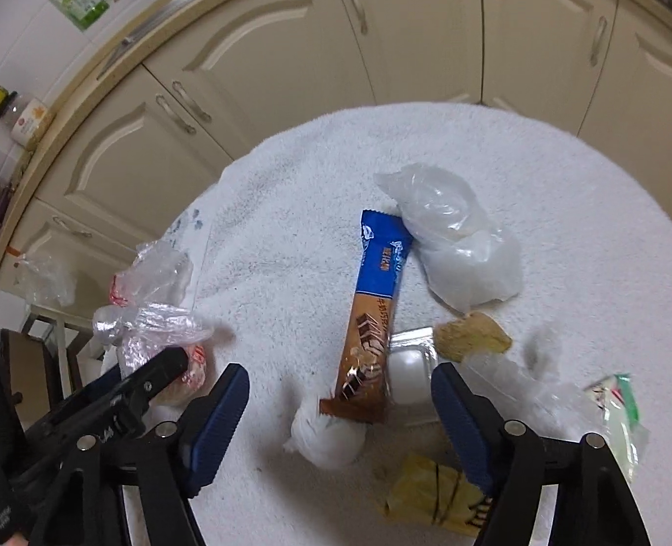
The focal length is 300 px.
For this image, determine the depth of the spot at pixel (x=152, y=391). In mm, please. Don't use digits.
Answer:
one hundred nineteen millimetres
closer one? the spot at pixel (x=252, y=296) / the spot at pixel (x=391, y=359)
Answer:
the spot at pixel (x=391, y=359)
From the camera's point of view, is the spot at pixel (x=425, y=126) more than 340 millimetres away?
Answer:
no
